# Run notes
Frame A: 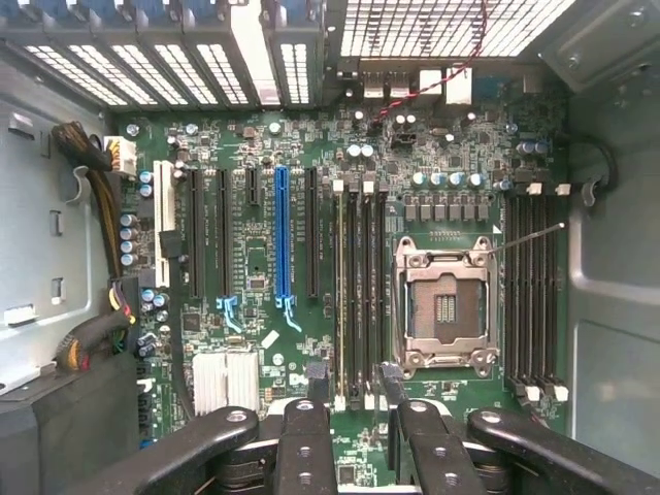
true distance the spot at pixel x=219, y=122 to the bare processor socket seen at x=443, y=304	0.208 m
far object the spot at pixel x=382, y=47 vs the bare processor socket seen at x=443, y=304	The bare processor socket seen at x=443, y=304
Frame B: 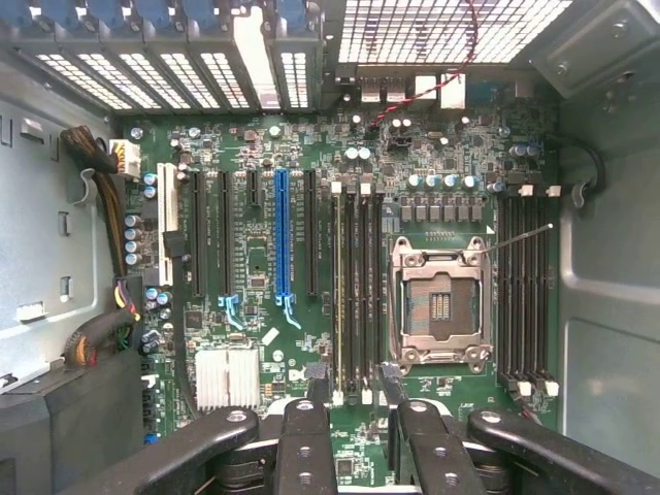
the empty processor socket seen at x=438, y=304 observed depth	0.302 m
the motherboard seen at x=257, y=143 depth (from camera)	0.299 m
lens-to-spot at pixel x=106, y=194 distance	0.274 m
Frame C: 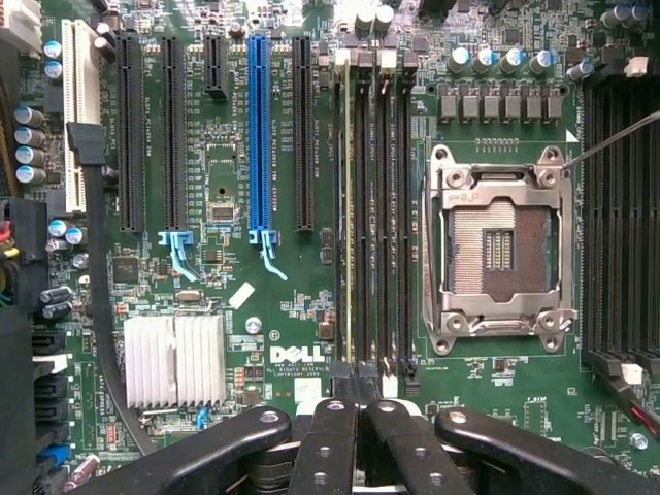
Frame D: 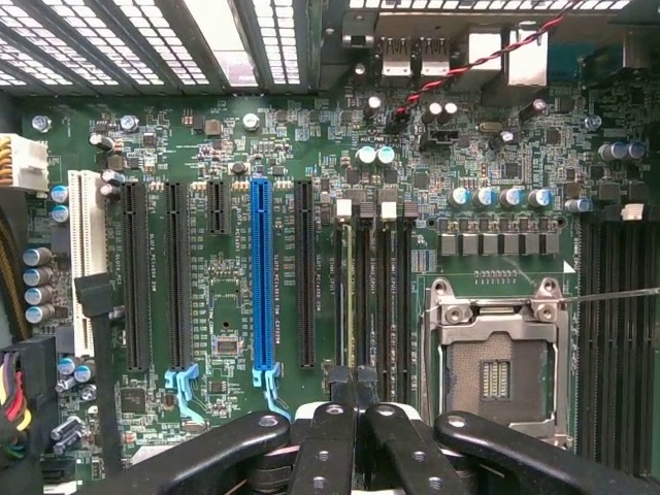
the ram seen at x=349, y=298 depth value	0.201 m
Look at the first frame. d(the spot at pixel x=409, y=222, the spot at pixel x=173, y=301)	0.175 m
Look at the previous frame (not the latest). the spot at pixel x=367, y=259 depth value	0.198 m
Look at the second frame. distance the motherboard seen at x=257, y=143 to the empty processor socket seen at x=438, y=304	0.180 m
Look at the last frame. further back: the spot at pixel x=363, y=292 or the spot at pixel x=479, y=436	The spot at pixel x=363, y=292
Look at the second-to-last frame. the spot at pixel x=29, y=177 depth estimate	0.186 m
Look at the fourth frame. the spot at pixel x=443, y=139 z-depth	0.194 m
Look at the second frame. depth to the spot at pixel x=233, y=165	0.299 m
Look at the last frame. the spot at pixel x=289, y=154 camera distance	0.200 m
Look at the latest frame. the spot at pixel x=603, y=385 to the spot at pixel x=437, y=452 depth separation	0.121 m
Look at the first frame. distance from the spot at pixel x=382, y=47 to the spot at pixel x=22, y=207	0.217 m
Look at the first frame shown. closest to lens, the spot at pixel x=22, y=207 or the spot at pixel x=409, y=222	The spot at pixel x=22, y=207
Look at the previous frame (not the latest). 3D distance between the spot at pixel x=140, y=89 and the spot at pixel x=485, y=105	0.165 m
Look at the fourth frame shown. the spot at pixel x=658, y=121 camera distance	0.206 m
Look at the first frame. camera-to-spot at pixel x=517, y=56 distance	0.256 m
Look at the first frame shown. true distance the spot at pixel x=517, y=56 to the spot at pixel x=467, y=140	0.061 m
